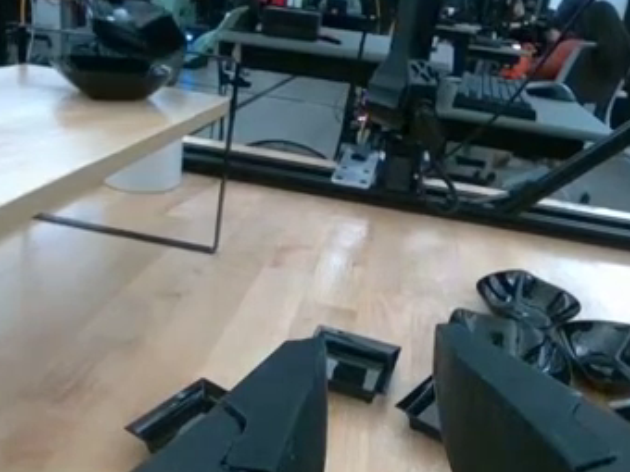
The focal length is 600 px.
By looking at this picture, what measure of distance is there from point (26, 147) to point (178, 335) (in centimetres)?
17.8

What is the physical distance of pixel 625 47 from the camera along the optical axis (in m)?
2.75

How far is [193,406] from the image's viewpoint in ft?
1.13

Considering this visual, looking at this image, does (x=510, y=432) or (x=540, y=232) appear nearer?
(x=510, y=432)

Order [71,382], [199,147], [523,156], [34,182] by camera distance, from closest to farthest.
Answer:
[34,182] < [71,382] < [199,147] < [523,156]

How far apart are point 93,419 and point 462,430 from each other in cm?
31.1

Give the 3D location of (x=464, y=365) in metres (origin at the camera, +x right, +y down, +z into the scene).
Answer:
(0.022, 0.019, 0.087)

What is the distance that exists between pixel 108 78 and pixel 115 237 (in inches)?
8.43

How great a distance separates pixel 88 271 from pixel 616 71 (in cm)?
289.8

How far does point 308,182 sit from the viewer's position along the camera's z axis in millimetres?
773

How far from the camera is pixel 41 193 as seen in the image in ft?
0.90

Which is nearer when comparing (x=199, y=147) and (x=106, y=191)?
(x=106, y=191)

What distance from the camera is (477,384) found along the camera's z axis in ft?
0.27

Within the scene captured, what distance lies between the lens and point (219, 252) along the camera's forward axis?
58.3 cm

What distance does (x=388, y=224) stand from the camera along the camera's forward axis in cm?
71.0

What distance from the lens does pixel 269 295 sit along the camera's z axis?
1.688 ft

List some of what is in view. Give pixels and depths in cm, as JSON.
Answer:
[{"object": "dish", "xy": [115, 76], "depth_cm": 40.8}]

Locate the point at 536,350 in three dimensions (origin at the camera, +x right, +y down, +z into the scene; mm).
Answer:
(158, 82, 427)
